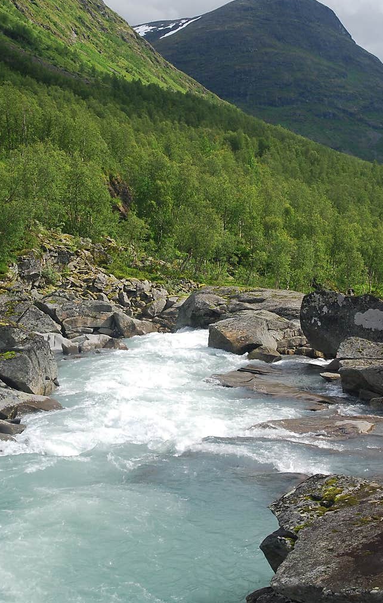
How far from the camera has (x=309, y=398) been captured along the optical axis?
108 ft

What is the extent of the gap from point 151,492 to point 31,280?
45035 mm

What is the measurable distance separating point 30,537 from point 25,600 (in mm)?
2898

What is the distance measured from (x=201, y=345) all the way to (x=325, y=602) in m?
40.7

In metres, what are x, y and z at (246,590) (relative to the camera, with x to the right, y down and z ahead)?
(1.47, 7.71, 14.38)

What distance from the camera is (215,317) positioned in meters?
57.0

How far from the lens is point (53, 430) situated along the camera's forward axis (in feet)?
85.3

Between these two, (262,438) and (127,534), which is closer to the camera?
(127,534)

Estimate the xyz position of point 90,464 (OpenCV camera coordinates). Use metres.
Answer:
(-4.14, 6.76, 22.51)

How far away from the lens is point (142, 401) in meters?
31.4

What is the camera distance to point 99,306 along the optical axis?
55.7 meters

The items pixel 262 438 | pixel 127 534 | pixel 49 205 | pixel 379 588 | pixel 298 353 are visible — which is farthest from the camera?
pixel 49 205

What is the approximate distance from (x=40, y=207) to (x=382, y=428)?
55178mm

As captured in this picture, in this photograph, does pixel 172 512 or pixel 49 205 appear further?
pixel 49 205

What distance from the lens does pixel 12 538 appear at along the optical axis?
1674 centimetres

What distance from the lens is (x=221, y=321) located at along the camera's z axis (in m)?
50.3

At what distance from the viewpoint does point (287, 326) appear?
52.5m

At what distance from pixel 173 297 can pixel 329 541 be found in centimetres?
5676

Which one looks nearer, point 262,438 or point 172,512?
point 172,512

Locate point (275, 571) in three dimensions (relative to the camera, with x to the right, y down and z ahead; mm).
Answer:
(1898, 6088, 12113)

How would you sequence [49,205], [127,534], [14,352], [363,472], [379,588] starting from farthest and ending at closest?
[49,205] > [14,352] > [363,472] > [127,534] > [379,588]

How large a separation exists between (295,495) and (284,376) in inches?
985

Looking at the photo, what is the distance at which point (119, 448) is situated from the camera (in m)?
24.4
